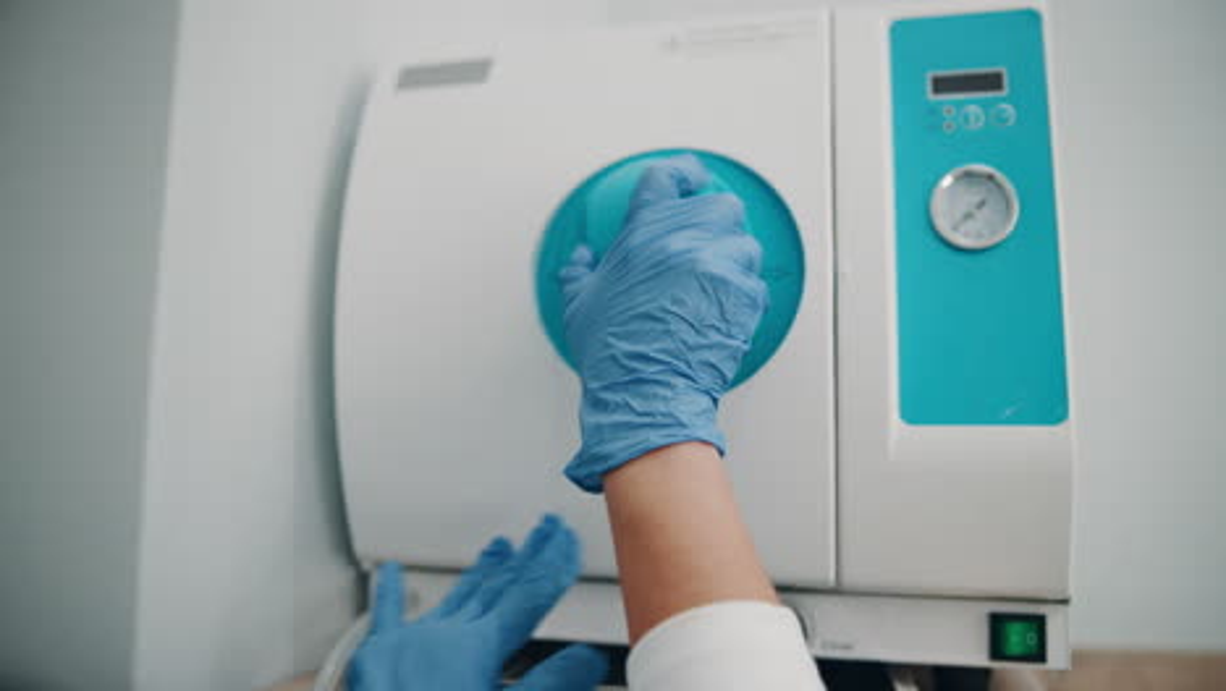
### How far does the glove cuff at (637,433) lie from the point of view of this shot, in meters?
The camera is 0.406 meters from the glove cuff at (637,433).

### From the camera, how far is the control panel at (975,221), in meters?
Around 0.484 meters.

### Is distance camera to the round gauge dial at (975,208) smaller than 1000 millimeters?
Yes.

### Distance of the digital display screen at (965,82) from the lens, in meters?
0.503 meters from the camera.

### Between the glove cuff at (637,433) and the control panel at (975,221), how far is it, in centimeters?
I get 25.1 centimeters.

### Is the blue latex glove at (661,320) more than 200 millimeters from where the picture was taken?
Yes.

